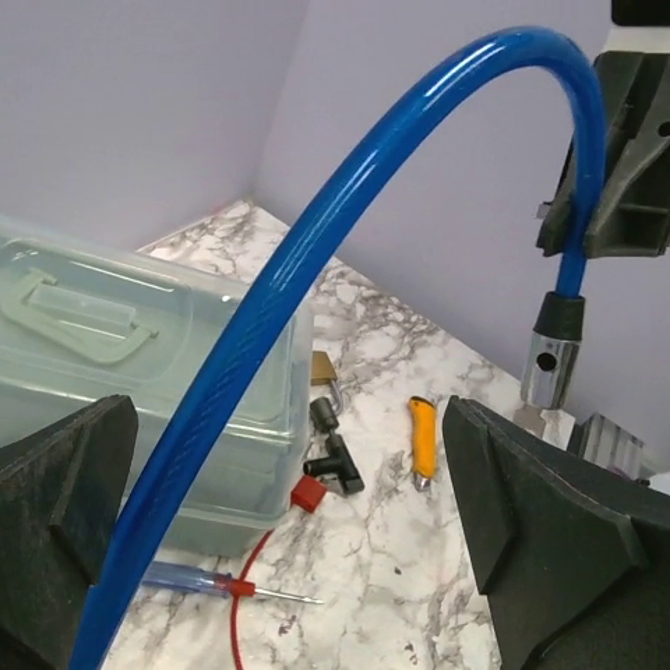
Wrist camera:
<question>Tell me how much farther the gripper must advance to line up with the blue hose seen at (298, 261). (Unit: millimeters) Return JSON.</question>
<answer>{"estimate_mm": 11}</answer>
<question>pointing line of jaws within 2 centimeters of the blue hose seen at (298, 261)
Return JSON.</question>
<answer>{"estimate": false}</answer>
